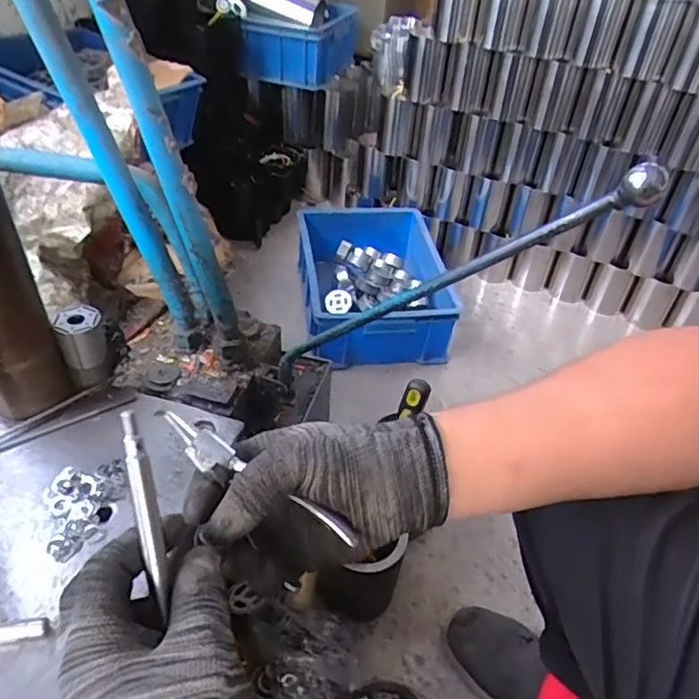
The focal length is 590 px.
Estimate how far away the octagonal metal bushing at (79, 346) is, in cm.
52.0
